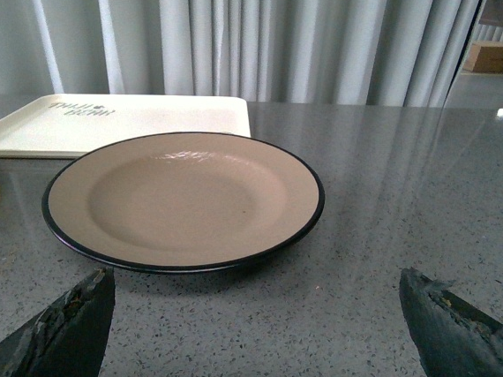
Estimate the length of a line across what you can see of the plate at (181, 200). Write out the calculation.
True size ~ 21.2 cm
Opposite edges: (41, 203), (324, 203)
Size in the image = 324 - 41 = 283 px
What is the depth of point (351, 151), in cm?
48.3
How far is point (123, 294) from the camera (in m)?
0.25
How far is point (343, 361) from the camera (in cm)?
20.4
